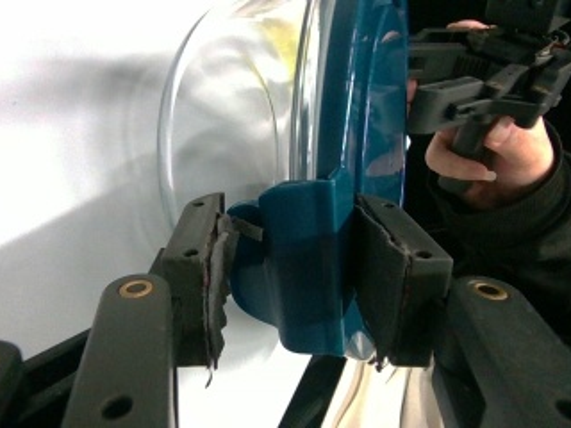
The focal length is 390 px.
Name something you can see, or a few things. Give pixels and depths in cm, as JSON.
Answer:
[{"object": "blue lid clip", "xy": [304, 259], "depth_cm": 9.5}]

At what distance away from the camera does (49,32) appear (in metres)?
0.154

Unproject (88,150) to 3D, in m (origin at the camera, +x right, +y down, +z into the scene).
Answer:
(-0.078, -0.025, 0.148)

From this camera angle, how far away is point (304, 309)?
9.7 cm

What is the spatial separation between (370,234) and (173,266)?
0.147 feet

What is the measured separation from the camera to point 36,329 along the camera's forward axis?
0.111m

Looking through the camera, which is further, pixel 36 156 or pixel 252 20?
pixel 252 20

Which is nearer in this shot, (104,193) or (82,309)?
(82,309)

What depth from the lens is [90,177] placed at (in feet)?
0.473

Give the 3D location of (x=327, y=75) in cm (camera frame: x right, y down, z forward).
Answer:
(1.1, -3.6, 10.1)

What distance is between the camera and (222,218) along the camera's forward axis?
97 mm

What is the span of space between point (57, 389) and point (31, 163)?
3.94 inches

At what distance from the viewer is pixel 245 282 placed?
0.112 meters

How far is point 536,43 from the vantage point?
0.247 meters

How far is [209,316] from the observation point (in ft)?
0.258

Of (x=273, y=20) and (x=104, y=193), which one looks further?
(x=273, y=20)

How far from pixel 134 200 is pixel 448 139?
0.821ft

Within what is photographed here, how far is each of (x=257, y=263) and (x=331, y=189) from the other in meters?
0.031
